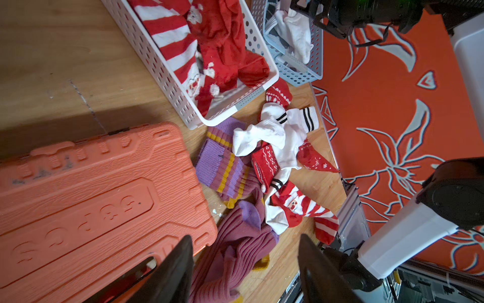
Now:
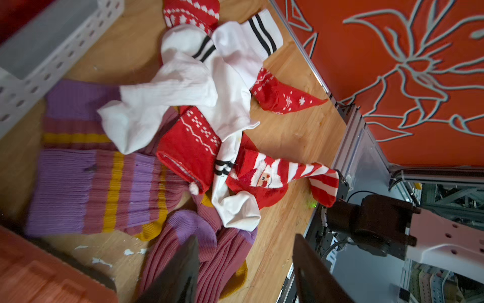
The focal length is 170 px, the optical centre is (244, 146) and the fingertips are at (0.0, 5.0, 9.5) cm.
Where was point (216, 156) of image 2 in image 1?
[274, 176]
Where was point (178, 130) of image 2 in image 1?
[259, 154]
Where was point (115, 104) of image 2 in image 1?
[242, 130]
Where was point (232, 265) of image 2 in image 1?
[262, 251]
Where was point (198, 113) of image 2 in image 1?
[271, 149]
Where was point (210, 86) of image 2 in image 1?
[283, 138]
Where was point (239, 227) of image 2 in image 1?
[273, 227]
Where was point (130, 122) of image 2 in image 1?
[243, 141]
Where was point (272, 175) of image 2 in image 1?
[298, 204]
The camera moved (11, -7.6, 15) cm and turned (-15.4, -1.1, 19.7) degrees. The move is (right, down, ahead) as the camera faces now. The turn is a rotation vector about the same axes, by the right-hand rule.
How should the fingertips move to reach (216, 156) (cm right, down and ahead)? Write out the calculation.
In image 1: (274, 176)
Lens distortion: small
Corrected for the turn = (274, 176) rotated by (15.4, 1.1, -19.7) degrees = (278, 118)
Parallax in x = 278 − 216 = 62 px
Pixels from centre = 278 − 244 = 34 px
Depth = (focal length × move right − pixels from centre × move ahead) / parallax = (170 × 11 − 34 × 15) / 62 = (1870 − 510) / 62 = 1360 / 62 = 21.9 cm
Right of the camera = (x − centre x) × depth / focal length = (216 − 244) × 21.9 / 170 = -3.6 cm
Down from the camera = (y − centre y) × depth / focal length = (156 − 146) × 21.9 / 170 = 1.3 cm
Offset = (right, down, depth) − fingertips = (-3.6, 1.3, 21.9) − (0.0, 5.0, 9.5) = (-3.6, -3.7, 12.4) cm
Is that point where the fingertips would close? no
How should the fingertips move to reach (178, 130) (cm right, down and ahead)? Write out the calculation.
In image 1: (259, 154)
Lens distortion: small
Corrected for the turn = (259, 154) rotated by (15.4, 1.1, -19.7) degrees = (257, 102)
Parallax in x = 257 − 178 = 79 px
Pixels from centre = 257 − 244 = 13 px
Depth = (focal length × move right − pixels from centre × move ahead) / parallax = (170 × 11 − 13 × 15) / 79 = (1870 − 195) / 79 = 1675 / 79 = 21.2 cm
Right of the camera = (x − centre x) × depth / focal length = (178 − 244) × 21.2 / 170 = -8.2 cm
Down from the camera = (y − centre y) × depth / focal length = (130 − 146) × 21.2 / 170 = -2.0 cm
Offset = (right, down, depth) − fingertips = (-8.2, -2.0, 21.2) − (0.0, 5.0, 9.5) = (-8.2, -7.0, 11.7) cm
Is that point where the fingertips would close? no
